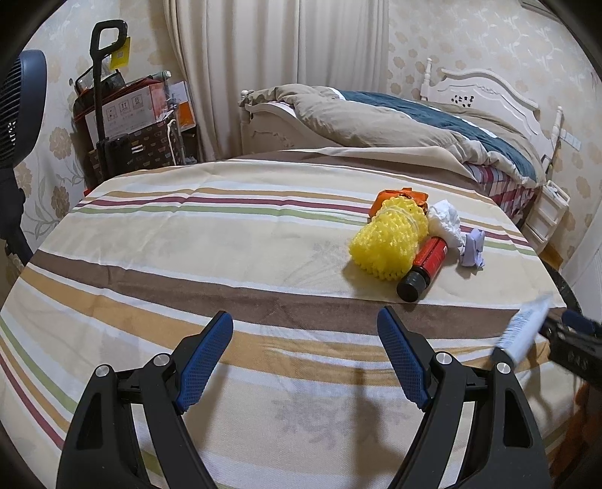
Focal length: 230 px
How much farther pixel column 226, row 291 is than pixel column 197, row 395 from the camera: 9 centimetres.
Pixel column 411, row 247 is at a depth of 15 centimetres.
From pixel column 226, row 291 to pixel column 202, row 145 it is 178 centimetres.
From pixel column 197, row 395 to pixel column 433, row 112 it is 175 centimetres.
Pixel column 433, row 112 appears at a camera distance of 117 centimetres.
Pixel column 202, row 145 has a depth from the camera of 155 centimetres.
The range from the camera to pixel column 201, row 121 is 142 centimetres.
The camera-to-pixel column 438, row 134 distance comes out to 40 centimetres.
